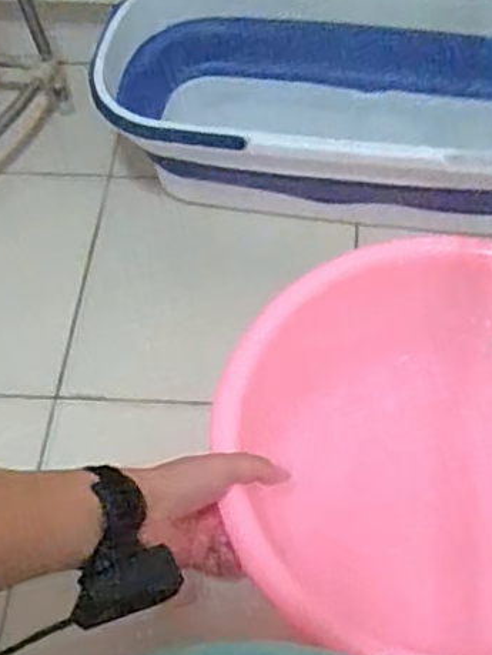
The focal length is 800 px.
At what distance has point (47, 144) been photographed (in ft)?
3.381

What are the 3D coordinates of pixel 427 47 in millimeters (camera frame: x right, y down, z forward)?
(211, -324, 918)

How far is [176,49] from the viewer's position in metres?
0.965

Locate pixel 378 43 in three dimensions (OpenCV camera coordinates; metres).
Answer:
(0.156, -0.332, 0.929)

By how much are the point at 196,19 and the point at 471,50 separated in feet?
1.060

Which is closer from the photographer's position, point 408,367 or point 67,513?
point 67,513

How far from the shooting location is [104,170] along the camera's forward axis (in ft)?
3.246

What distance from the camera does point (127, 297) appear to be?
40.23 inches

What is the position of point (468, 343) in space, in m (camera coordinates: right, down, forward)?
(0.202, 0.014, 0.711)

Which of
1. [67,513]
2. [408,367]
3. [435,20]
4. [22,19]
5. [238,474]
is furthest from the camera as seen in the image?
[22,19]

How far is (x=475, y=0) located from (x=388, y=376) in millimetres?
445

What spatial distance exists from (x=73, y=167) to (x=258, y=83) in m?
0.249

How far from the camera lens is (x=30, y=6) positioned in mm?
1042

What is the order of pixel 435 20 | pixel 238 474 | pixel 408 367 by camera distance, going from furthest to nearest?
pixel 435 20, pixel 408 367, pixel 238 474

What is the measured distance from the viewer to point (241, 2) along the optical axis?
3.072ft

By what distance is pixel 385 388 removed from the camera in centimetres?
73.4

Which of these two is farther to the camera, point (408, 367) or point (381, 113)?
point (381, 113)

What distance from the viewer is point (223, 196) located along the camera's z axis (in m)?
0.912

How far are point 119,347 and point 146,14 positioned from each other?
1.333 ft

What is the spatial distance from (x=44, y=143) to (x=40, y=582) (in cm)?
54.6

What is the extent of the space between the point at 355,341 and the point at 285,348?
6.5 centimetres

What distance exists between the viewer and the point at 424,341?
2.360 feet

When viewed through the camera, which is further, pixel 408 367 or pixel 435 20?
pixel 435 20
